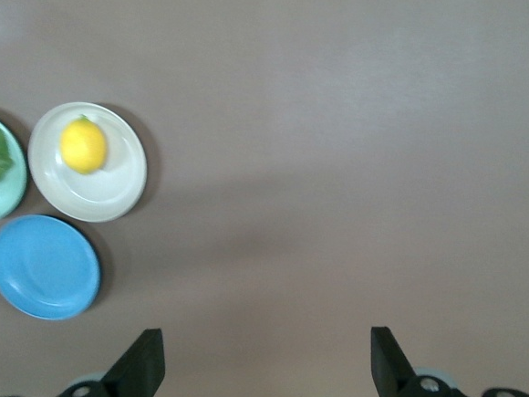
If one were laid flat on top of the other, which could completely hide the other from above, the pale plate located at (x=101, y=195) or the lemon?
The pale plate

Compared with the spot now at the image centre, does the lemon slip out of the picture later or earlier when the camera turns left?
Later

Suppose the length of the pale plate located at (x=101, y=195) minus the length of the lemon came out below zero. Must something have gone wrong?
Yes

